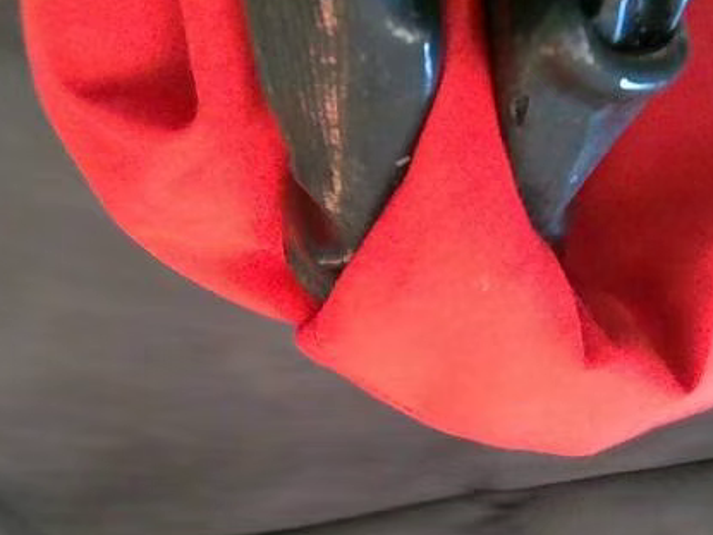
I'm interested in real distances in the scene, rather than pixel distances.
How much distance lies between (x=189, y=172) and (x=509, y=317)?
0.159 ft

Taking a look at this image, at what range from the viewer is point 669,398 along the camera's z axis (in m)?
0.093

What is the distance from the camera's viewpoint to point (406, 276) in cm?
6.9

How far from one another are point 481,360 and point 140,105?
58mm

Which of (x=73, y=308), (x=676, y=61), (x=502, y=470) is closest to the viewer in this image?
(x=676, y=61)

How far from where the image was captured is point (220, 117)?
3.34 inches

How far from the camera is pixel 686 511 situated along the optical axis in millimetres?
715

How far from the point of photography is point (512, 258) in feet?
0.214

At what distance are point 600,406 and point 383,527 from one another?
692 mm

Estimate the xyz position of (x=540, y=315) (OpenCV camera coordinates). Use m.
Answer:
(0.019, 0.005, 0.070)

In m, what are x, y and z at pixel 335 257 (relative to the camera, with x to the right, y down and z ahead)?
(-0.002, -0.001, 0.076)

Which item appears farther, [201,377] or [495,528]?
[495,528]

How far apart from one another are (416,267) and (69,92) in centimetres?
6.0

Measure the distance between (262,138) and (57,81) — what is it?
0.037 metres

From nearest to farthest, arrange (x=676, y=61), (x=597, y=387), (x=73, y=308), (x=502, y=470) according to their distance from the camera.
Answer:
(x=676, y=61) < (x=597, y=387) < (x=73, y=308) < (x=502, y=470)

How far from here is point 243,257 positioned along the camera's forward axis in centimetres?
10.2

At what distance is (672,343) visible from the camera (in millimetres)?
94

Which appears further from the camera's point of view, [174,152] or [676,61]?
[174,152]

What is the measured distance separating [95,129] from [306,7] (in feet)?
0.180

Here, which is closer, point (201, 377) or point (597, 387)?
point (597, 387)

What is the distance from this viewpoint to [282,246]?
93mm

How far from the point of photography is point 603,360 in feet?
0.273

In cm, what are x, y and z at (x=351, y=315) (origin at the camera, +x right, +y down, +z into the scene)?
(0.0, 0.6, 7.8)
